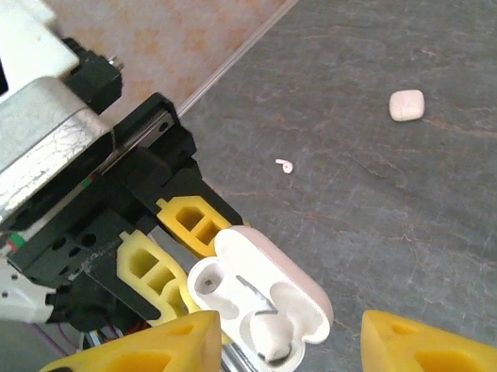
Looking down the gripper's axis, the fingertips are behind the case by 5 centimetres.
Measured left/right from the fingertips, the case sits 1 centimetre to the left.
